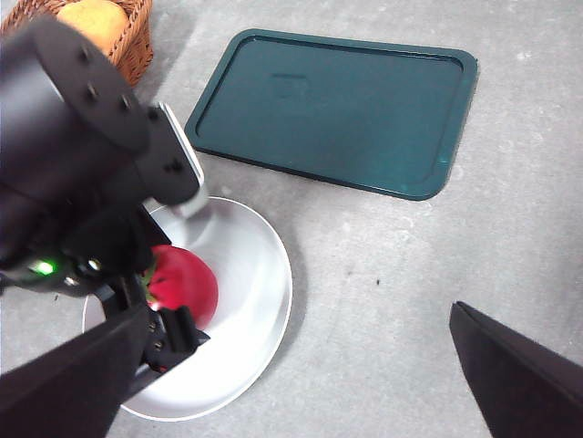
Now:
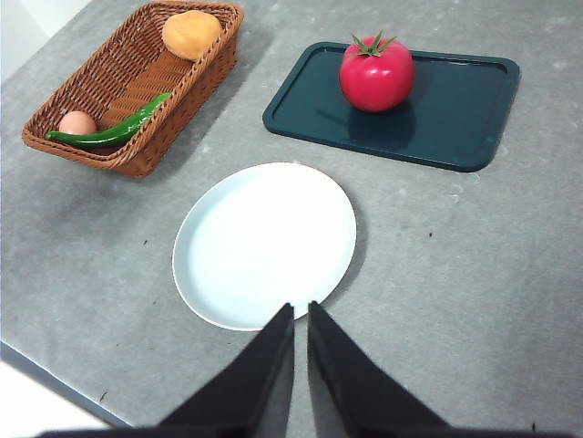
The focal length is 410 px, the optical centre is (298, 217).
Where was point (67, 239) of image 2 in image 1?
out of view
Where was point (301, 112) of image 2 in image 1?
[230, 124]
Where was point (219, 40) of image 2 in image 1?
[122, 38]
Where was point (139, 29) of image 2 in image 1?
[32, 19]
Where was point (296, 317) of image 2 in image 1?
[226, 399]
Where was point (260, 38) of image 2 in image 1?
[181, 23]
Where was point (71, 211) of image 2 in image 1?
out of view
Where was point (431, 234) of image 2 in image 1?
[378, 282]
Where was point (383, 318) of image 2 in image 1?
[325, 391]
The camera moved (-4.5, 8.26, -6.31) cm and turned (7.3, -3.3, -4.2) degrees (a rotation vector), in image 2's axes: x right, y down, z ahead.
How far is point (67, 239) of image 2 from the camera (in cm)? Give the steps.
In image 1: out of view, so can't triangulate
Depth ≈ 48.2 cm
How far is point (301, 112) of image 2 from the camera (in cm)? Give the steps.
In image 1: (230, 124)
Lens distortion: small
With the camera's turn undone = (230, 124) rotated by (-7.3, 3.3, 4.2) degrees = (260, 174)
Shift in y = 174 - 112 = 62 px
Pixels from centre = 174 - 217 = -43 px
Depth = (focal length * move down - pixels from centre * move ahead) / shift = (410 * 8.26 - (-43) * (-6.31)) / 62 = (3386.6 - 271.33) / 62 = 3115.27 / 62 = 50.2 cm
